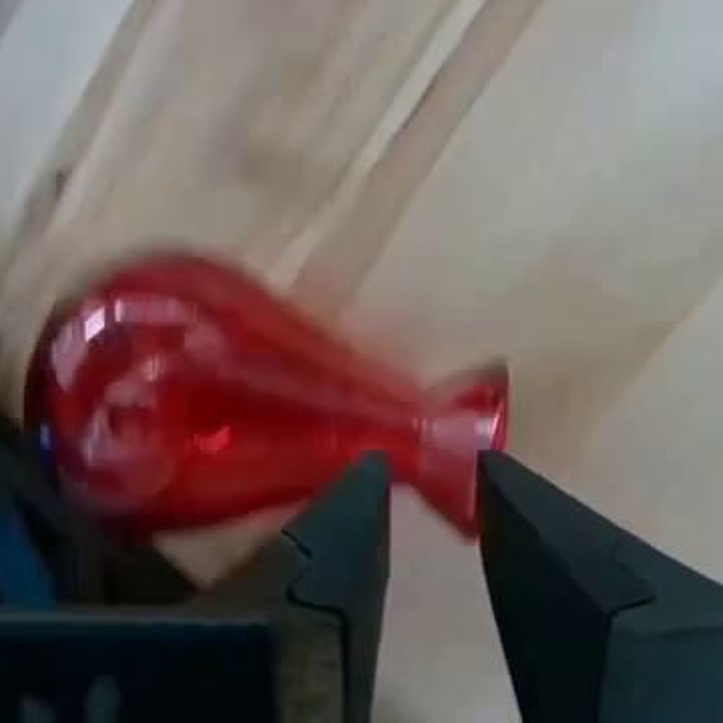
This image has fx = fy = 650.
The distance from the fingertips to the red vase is 0.059 metres.
